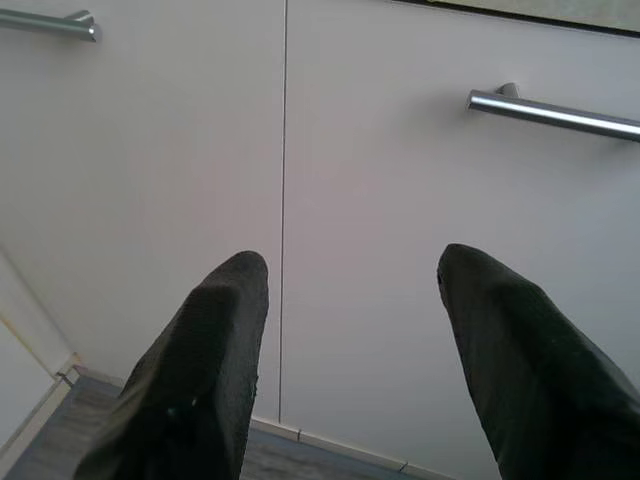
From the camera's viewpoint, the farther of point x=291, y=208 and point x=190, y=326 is point x=291, y=208.
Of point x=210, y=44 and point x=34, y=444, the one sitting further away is point x=34, y=444.
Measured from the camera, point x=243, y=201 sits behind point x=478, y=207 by 70 millimeters.
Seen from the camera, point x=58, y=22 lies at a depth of 265 millimeters.
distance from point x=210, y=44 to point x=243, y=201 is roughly 144 millimeters
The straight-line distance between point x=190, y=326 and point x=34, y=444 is 941 millimeters.
